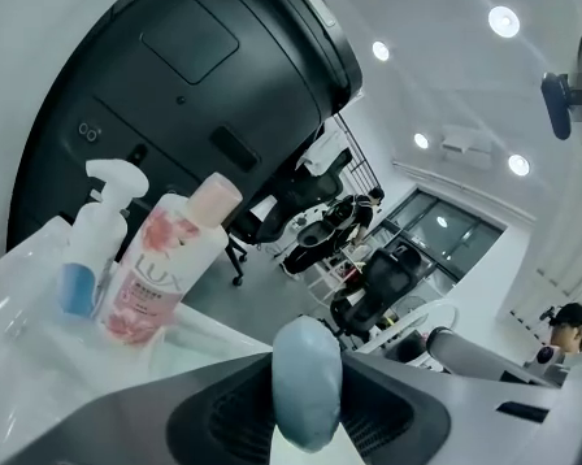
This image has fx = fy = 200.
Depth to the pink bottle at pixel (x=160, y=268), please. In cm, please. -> 14.0 cm
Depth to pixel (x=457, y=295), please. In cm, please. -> 334.7 cm
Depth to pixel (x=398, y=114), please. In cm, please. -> 521.6 cm
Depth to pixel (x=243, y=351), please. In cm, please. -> 28.7 cm
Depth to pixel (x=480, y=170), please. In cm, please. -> 395.6 cm
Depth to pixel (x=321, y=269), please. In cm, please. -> 351.8 cm
